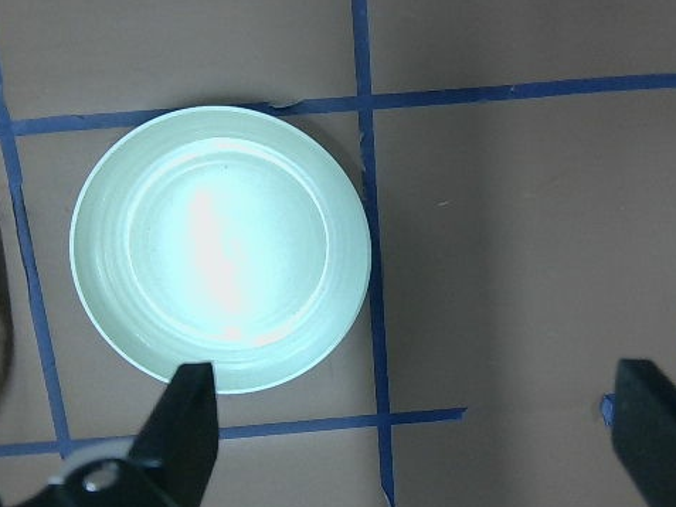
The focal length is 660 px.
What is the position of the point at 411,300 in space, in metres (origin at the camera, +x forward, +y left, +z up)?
(0.479, -0.053, -0.034)

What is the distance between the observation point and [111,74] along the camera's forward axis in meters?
0.432

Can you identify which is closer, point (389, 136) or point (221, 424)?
point (389, 136)

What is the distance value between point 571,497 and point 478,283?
19.8cm

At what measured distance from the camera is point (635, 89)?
43.7 cm

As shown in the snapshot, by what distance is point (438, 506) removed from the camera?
52.8 centimetres

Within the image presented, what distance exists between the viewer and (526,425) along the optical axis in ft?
1.669

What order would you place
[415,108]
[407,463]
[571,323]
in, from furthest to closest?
[407,463] → [571,323] → [415,108]

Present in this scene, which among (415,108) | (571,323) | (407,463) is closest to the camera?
(415,108)

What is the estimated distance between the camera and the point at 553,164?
45.1 cm

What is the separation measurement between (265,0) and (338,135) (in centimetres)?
9.8

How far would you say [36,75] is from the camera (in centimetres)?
43.2

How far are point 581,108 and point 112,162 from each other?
12.33 inches

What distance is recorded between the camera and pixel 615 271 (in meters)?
0.473

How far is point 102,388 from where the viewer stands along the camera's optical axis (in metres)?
0.496

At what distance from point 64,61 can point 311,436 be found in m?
0.316

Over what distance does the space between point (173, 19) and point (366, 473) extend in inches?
14.08

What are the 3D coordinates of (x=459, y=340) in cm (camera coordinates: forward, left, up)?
(48.8, -9.0, -6.4)

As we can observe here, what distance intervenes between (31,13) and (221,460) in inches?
13.41

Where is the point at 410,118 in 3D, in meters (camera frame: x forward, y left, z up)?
(0.441, -0.049, 0.091)

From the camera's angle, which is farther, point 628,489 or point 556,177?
point 628,489

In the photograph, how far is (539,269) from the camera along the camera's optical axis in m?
0.473
